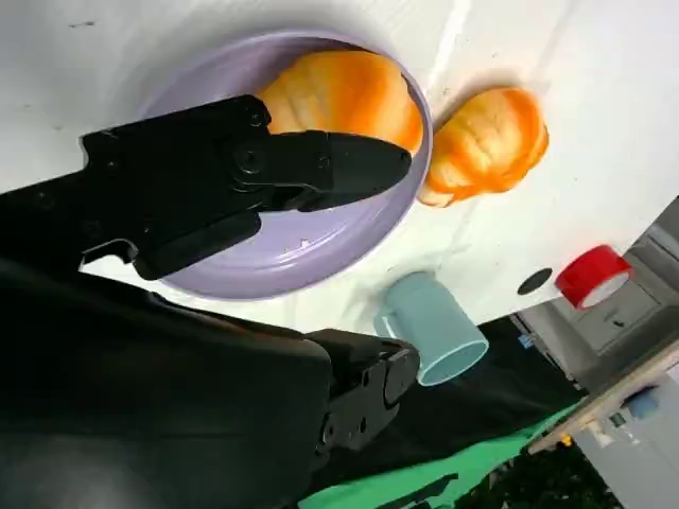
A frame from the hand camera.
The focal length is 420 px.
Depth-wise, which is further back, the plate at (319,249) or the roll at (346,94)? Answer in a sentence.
Measured from the camera, the farther of the plate at (319,249) and the roll at (346,94) is the plate.

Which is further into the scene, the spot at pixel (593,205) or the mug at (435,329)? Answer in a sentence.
Of the spot at pixel (593,205) and the mug at (435,329), the camera is farther from the spot at pixel (593,205).

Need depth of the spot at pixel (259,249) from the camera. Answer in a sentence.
Looking through the camera, the spot at pixel (259,249) is about 11.6 in away.

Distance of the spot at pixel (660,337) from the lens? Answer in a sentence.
The camera is separated from the spot at pixel (660,337) by 63.5 in.

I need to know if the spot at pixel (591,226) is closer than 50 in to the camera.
Yes

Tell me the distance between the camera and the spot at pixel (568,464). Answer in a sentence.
The spot at pixel (568,464) is at a depth of 126.8 in.

